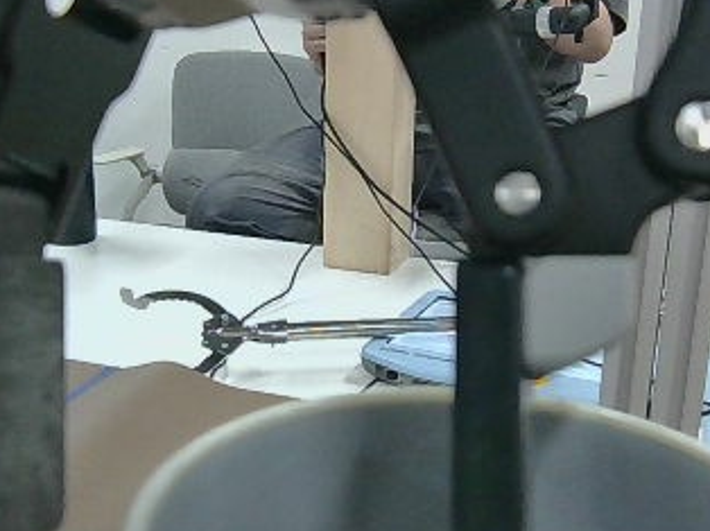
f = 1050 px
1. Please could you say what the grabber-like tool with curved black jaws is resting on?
The grabber-like tool is on the white table.
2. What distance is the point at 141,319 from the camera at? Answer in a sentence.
The point at 141,319 has a depth from the camera of 1.195 meters.
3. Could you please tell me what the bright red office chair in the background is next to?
The office chair is actually grey, and it is next to a white wall.
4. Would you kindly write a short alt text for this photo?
A view past black gripper fingers towards a white table holding a reaching tool, with a seated person behind it.
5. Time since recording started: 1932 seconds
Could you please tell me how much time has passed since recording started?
1932 seconds
